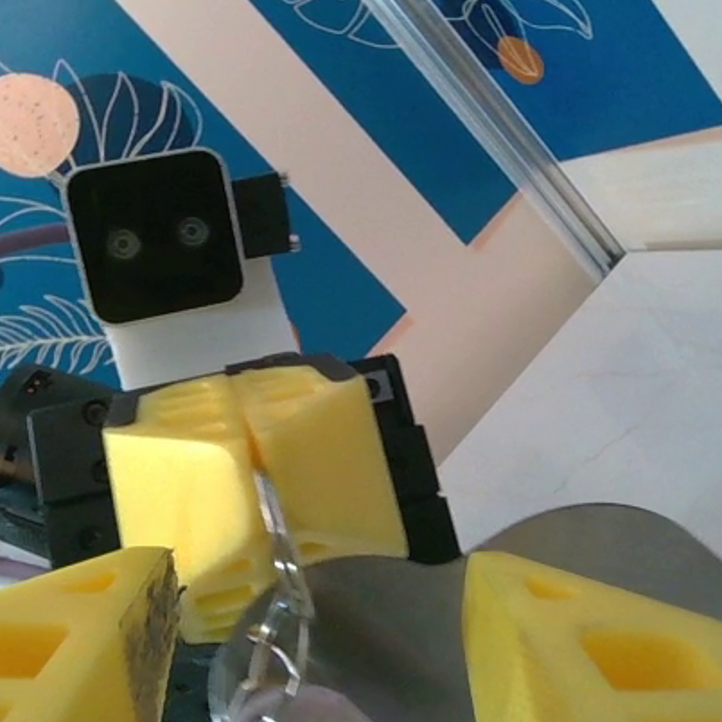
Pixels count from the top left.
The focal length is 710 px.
Which gripper-frame move puts the fingers right at the keys @ (261, 661) (centimetres)?
Left: 0.8 centimeters, down: 1.4 centimeters and back: 0.2 centimeters
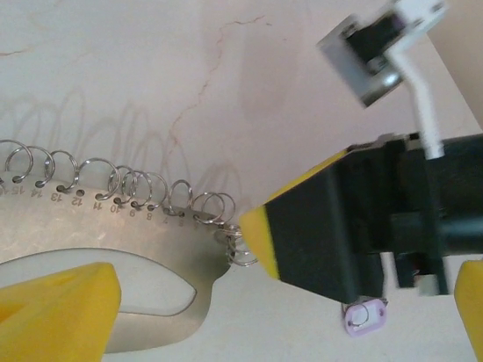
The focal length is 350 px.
Which gripper-frame move puts the fingers right at the lilac key (centimetres)?
Right: 6.6 centimeters, down: 16.6 centimeters and forward: 12.0 centimeters
